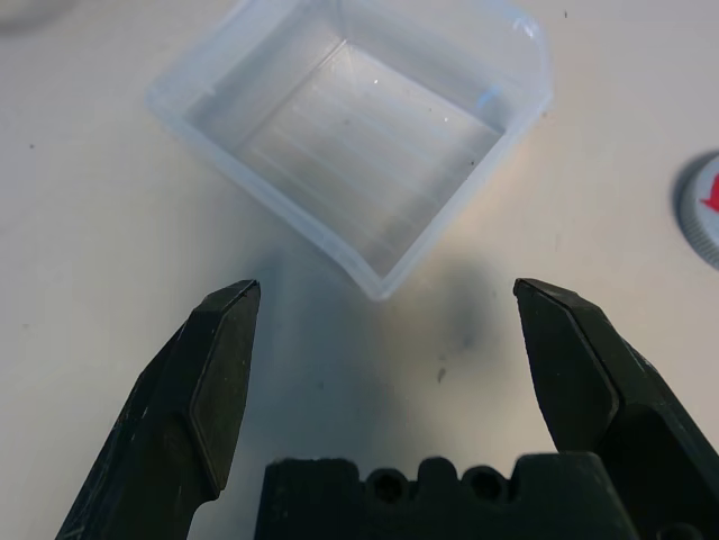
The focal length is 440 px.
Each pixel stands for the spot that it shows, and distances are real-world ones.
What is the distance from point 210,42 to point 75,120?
81mm

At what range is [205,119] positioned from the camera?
0.214m

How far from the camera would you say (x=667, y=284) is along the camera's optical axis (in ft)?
0.522

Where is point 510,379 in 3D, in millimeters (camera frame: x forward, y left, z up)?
(155, -56, -39)

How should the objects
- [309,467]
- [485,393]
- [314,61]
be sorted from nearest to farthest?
[309,467] → [485,393] → [314,61]

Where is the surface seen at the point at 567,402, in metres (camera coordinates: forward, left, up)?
(0.096, -0.047, -0.029)

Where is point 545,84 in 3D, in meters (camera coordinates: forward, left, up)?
(0.194, -0.085, 0.082)

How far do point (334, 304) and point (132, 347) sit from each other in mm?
84

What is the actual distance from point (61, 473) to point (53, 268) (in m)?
0.087

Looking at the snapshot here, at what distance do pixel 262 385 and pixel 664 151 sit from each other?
184 millimetres

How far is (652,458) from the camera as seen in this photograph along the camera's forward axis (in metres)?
0.074

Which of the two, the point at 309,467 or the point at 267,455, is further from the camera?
the point at 267,455

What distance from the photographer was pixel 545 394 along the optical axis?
0.106 metres

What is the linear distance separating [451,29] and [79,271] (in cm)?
20.3

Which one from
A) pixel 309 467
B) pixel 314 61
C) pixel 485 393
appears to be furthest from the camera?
pixel 314 61

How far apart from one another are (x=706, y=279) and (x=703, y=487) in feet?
0.407

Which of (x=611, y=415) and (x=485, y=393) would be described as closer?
(x=611, y=415)

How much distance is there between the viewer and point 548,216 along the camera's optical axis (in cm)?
17.5

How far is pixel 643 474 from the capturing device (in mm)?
76

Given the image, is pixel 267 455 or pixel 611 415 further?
pixel 267 455

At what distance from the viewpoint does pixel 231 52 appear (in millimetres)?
227

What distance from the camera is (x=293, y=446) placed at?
157 millimetres

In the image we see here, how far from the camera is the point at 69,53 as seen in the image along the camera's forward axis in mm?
245
